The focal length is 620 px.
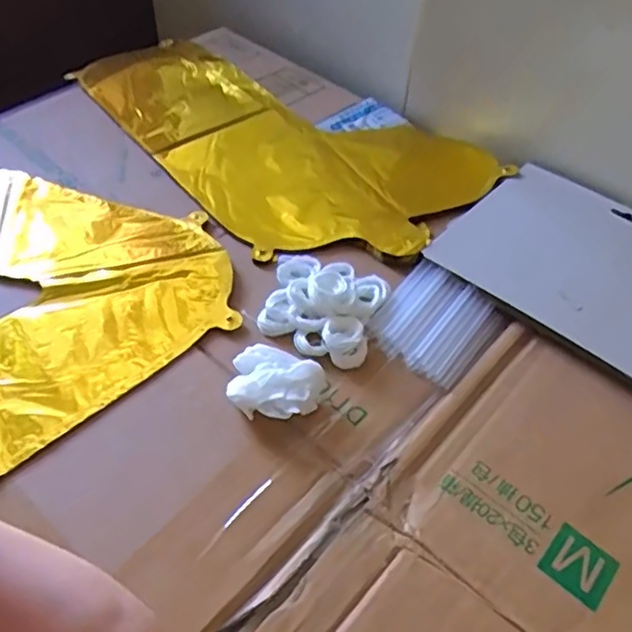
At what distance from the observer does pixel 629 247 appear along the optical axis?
1.587 ft

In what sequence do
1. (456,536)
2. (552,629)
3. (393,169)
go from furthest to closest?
(393,169) > (456,536) > (552,629)

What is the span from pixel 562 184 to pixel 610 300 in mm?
129

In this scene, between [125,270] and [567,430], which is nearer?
[567,430]

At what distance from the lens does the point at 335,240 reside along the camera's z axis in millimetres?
476

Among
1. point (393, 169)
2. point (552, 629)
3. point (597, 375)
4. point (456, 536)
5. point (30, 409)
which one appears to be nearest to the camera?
point (552, 629)

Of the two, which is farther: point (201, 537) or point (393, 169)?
point (393, 169)

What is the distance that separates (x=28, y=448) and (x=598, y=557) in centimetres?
32.2

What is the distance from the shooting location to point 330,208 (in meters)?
0.501

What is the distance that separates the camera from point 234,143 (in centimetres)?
55.2

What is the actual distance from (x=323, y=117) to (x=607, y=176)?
0.325 meters

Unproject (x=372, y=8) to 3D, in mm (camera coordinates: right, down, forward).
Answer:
(127, -685, 1375)

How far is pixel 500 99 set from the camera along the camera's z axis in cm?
63.4

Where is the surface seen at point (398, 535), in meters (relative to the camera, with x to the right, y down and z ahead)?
(0.045, 0.119, 0.334)

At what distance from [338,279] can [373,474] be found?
0.134 meters

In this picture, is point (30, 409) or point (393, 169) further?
point (393, 169)

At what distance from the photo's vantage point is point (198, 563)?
1.049ft

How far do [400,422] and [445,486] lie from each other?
47 millimetres

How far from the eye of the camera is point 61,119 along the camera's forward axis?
57.8 cm

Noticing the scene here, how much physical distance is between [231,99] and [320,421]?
14.55 inches

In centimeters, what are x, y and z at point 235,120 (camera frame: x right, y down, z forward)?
(-7.5, -18.4, 57.9)

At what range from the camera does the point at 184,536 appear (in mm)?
328

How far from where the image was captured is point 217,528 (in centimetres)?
33.2
